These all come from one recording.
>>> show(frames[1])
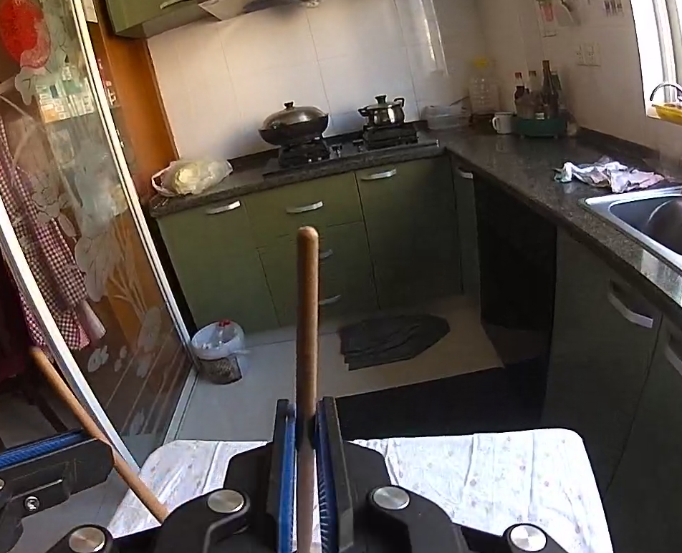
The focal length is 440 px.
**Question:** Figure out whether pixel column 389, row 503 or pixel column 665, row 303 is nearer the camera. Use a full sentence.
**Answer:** Of pixel column 665, row 303 and pixel column 389, row 503, the shallower in depth is pixel column 389, row 503.

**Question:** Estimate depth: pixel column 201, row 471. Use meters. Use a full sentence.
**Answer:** The camera is separated from pixel column 201, row 471 by 0.53 m.

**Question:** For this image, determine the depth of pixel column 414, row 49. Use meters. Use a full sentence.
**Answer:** The camera depth at pixel column 414, row 49 is 2.06 m.

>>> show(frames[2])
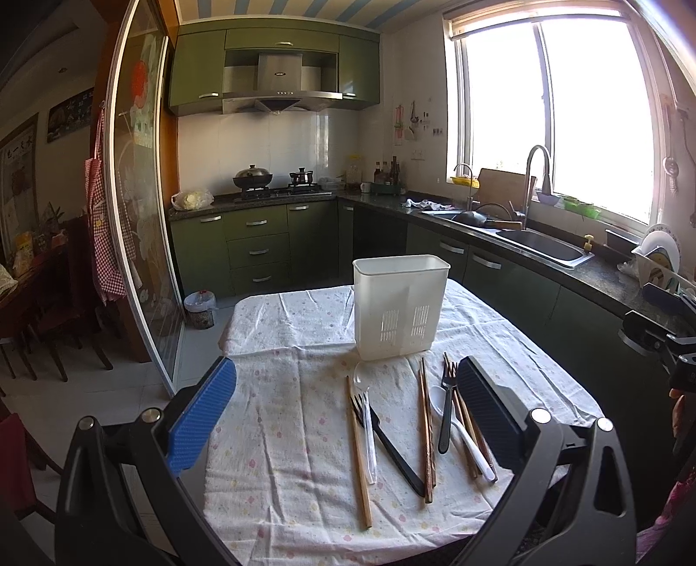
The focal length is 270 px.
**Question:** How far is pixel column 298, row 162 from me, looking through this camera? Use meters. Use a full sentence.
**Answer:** Pixel column 298, row 162 is at a depth of 2.28 m.

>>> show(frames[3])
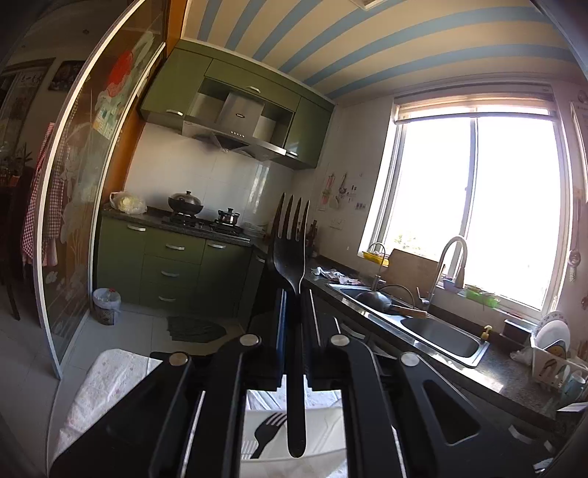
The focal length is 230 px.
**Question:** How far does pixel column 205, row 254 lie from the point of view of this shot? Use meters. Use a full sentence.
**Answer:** The distance from the camera to pixel column 205, row 254 is 1.68 m.

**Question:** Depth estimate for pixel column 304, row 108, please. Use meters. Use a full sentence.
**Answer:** In camera coordinates, pixel column 304, row 108 has a depth of 1.96 m.

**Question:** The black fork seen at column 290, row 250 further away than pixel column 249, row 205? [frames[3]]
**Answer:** No

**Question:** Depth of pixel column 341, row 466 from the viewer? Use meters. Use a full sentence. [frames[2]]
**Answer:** Pixel column 341, row 466 has a depth from the camera of 0.26 m.

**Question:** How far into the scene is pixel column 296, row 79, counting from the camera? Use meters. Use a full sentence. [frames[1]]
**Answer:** From where the picture was taken, pixel column 296, row 79 is about 2.09 m away.

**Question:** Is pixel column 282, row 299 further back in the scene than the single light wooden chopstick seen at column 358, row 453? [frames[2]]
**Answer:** Yes

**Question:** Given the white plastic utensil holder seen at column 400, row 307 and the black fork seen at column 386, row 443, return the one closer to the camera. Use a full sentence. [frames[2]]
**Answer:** In the comparison between the white plastic utensil holder seen at column 400, row 307 and the black fork seen at column 386, row 443, the closer to the camera is the black fork.

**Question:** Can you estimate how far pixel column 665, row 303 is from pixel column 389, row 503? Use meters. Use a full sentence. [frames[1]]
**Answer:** The distance of pixel column 389, row 503 from pixel column 665, row 303 is about 0.69 m.

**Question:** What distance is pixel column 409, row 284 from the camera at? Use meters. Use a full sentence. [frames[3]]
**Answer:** The depth of pixel column 409, row 284 is 1.15 m.

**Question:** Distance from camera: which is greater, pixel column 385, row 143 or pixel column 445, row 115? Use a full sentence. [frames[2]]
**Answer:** Comparing how far pixel column 385, row 143 and pixel column 445, row 115 are from the camera, the farther is pixel column 385, row 143.

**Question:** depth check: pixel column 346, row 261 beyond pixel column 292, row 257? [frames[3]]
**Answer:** Yes

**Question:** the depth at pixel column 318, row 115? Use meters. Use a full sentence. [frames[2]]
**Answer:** The distance from the camera to pixel column 318, row 115 is 2.17 m.

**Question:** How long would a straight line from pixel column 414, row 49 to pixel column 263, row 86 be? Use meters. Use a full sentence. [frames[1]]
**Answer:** As the crow flies, pixel column 414, row 49 to pixel column 263, row 86 is 0.80 m.

